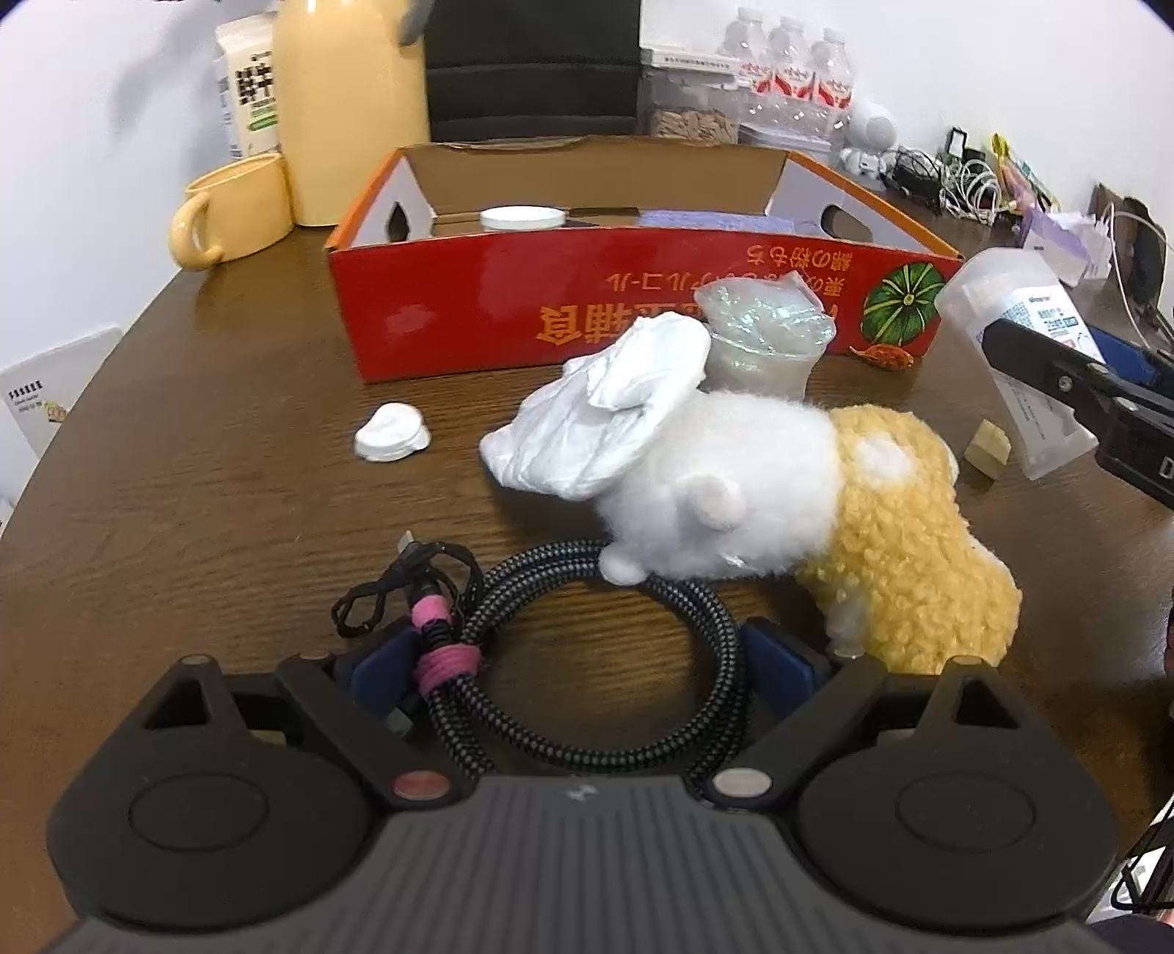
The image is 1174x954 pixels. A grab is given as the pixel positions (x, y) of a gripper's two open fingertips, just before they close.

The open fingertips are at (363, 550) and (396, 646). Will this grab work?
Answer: Yes

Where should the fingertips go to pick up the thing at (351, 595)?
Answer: [[363, 561], [382, 638]]

